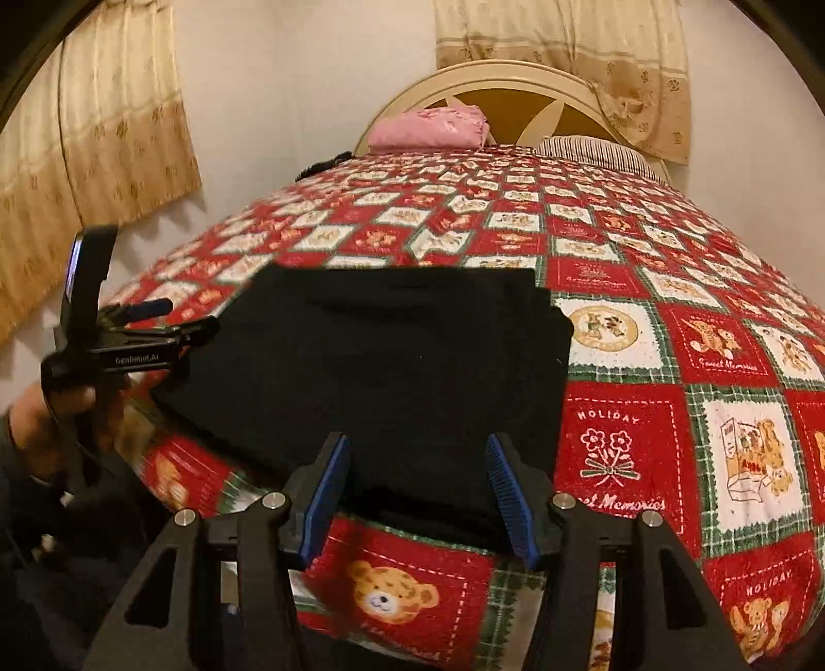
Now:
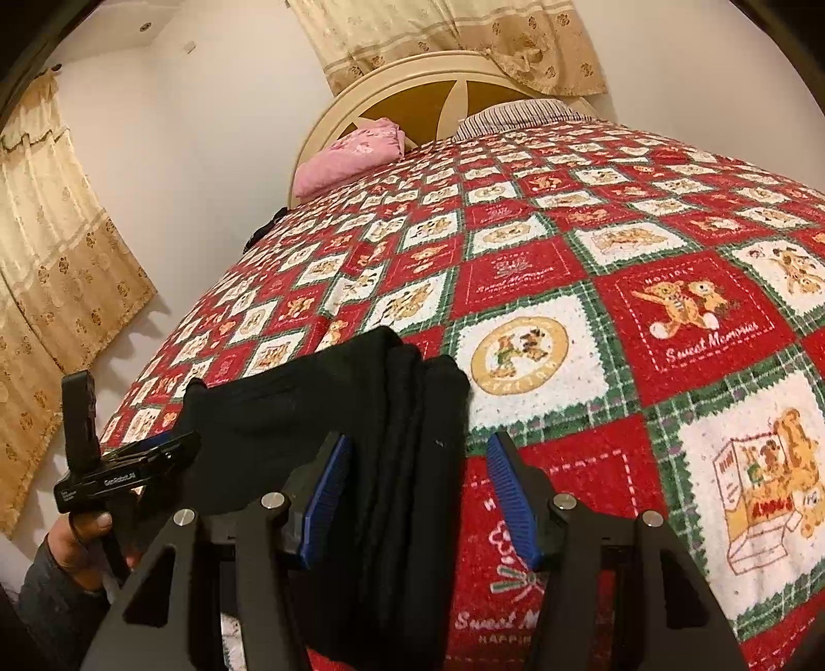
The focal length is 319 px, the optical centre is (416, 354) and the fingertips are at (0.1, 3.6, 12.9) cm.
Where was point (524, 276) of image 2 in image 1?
[604, 282]
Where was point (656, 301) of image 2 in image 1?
[696, 330]
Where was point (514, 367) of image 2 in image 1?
[601, 334]
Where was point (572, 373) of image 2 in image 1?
[640, 350]
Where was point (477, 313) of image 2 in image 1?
[569, 292]
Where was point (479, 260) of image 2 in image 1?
[564, 258]
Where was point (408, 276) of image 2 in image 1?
[497, 248]
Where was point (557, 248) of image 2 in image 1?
[628, 273]
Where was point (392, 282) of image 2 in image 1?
[481, 248]
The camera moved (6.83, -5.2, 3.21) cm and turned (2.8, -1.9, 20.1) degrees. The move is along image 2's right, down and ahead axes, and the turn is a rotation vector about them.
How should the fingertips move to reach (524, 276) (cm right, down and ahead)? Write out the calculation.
In image 1: (604, 282)
Lens distortion: too large to triangulate
Estimated depth: about 20.6 cm
Right of the camera: about 7.4 cm
Down from the camera: about -5.4 cm
From the fingertips = (right, down, depth) - fingertips = (7.4, -5.4, 20.6) - (0.1, 3.6, 12.9) = (7.3, -9.0, 7.7) cm
Would closing now pinch that exact spot? no
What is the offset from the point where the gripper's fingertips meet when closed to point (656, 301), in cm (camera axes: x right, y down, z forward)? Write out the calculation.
In image 1: (696, 330)
Lens distortion: too large to triangulate
Estimated depth: about 12.6 cm
Right of the camera: about 12.1 cm
Down from the camera: about -2.7 cm
From the fingertips = (right, down, depth) - fingertips = (12.1, -2.7, 12.6) - (0.1, 3.6, 12.9) = (12.0, -6.3, -0.3) cm
Would closing now pinch that exact spot? no
